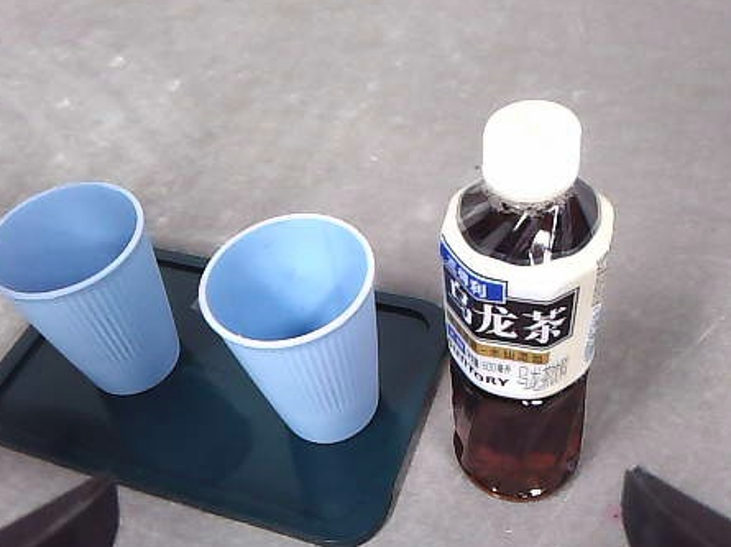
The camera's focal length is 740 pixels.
- Robot hand: nearer to the tray located at [46, 421] or to the dark bottle located at [523, 311]?
- closer: the dark bottle
